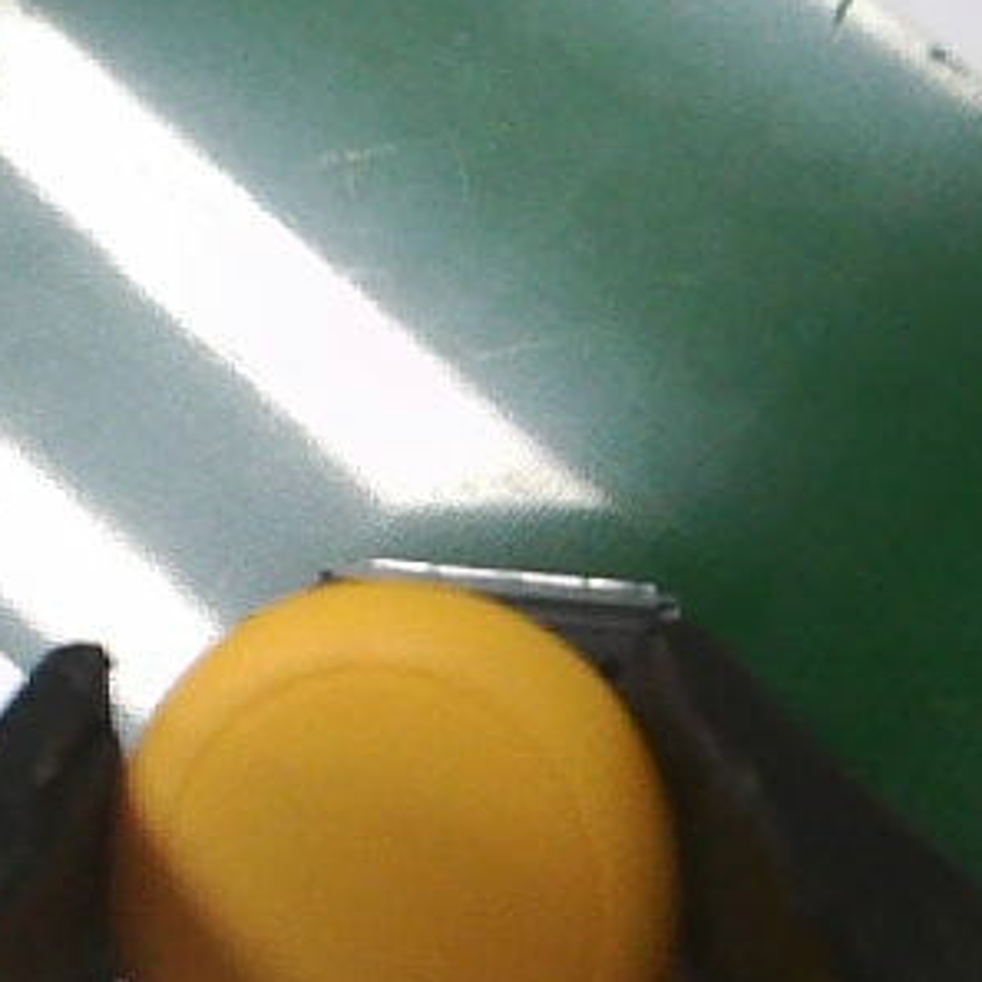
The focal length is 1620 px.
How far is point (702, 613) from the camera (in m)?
0.220
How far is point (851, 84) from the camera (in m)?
0.225
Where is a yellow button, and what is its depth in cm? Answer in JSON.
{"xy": [398, 831], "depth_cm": 9.8}
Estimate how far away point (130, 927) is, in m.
0.101
